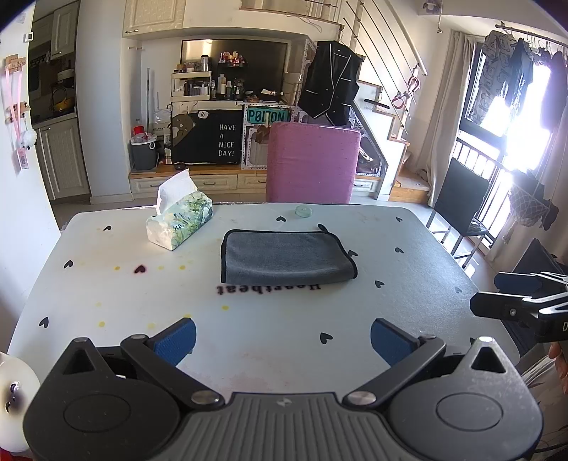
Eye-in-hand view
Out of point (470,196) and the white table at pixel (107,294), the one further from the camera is point (470,196).
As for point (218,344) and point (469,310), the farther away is point (469,310).
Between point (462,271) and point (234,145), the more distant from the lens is point (234,145).
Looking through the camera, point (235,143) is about 80 inches away.
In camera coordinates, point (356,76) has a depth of 66 inches.
